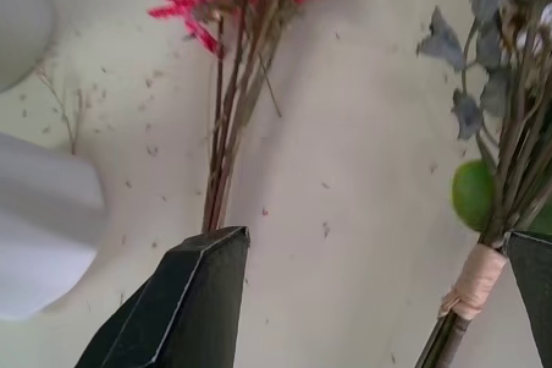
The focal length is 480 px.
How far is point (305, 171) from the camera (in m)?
0.23
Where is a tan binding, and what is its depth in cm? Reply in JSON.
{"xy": [475, 279], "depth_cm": 16.5}
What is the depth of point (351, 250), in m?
0.21
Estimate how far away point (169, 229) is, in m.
0.23
